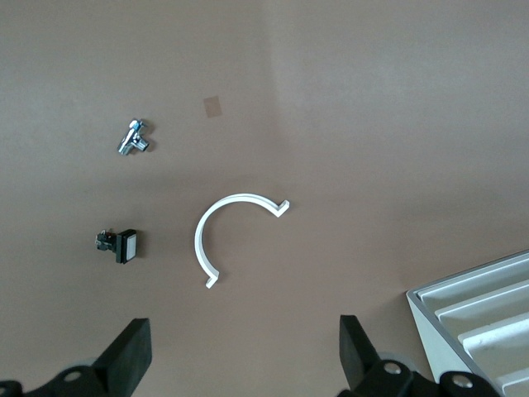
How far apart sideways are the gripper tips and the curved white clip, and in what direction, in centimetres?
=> left 2.6
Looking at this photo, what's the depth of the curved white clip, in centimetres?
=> 51.8
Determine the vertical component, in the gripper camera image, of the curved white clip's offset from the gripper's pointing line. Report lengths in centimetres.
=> up 3.7
